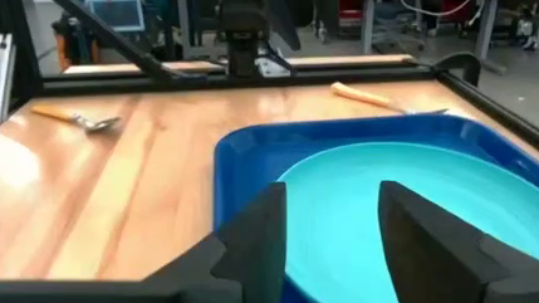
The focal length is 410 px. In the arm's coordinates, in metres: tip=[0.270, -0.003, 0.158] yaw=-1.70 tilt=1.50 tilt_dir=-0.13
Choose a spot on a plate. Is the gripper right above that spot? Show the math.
Plate: at (491, 201)
Spot straight below the gripper: below the picture
Error right in the picture: about 0.175 m
Error up in the picture: about 0.222 m
Picture right, in the arm's axes = (cos(yaw), sin(yaw)) = (cos(-1.70), sin(-1.70)) = (-0.129, -0.992)
Picture up, in the arm's axes = (-sin(yaw), cos(yaw)) = (0.992, -0.129)
Move = error right * picture right + error up * picture up = 0.175 * (-0.129, -0.992) + 0.222 * (0.992, -0.129) = (0.198, -0.202) m
New position = tip + move = (0.270, -0.003) + (0.198, -0.202) = (0.468, -0.205) m
Distance to move = sqrt(0.198^2 + (-0.202)^2) = 0.283 m
Lined up (within 0.02 m)? 0.283 >= 0.02, so no
